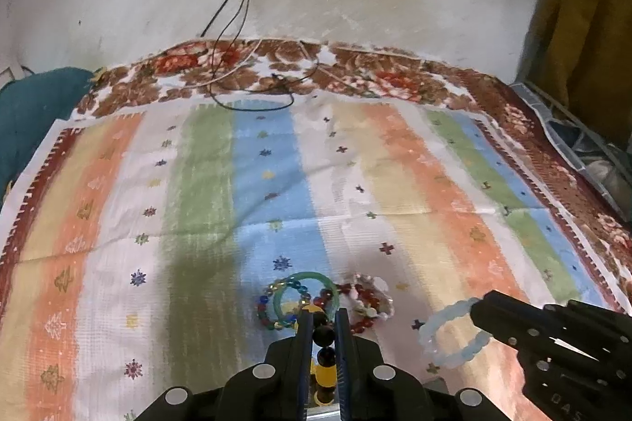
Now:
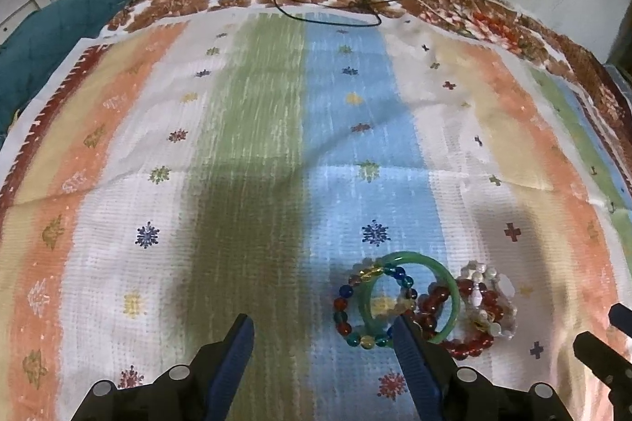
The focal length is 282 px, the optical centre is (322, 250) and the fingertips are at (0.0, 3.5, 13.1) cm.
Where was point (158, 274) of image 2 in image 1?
[148, 300]
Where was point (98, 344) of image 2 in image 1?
[109, 351]
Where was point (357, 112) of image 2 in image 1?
[269, 185]
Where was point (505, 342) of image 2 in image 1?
[383, 321]
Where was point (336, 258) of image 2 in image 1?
[257, 281]
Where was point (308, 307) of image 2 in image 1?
[242, 311]
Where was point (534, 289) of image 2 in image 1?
[410, 284]
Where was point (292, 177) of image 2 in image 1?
[227, 235]
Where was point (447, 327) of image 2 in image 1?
[334, 315]
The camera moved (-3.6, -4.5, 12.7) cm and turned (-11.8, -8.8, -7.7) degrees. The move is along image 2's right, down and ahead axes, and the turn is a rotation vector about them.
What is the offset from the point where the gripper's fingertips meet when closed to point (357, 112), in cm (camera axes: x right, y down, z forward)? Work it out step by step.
Match in image 1: (269, 185)
Lens distortion: too large to triangulate
Estimated depth ≈ 27.4 cm
Right of the camera ≈ 3.7 cm
Down from the camera ≈ -14.7 cm
From the fingertips = (right, down, depth) - fingertips = (3.7, -14.7, 27.4) - (0.0, 3.5, 13.1) = (3.7, -18.2, 14.3) cm
Between the fingers? no
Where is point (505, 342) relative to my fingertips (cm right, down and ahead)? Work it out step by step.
Match in image 1: (383, 321)
Lens distortion: too large to triangulate
Estimated depth ≈ 19.1 cm
Right of the camera ≈ 15.3 cm
Down from the camera ≈ 7.8 cm
From the fingertips = (right, down, depth) - fingertips = (15.3, 7.8, 19.1) - (0.0, 3.5, 13.1) = (15.3, 4.3, 6.0) cm
Between the fingers? no
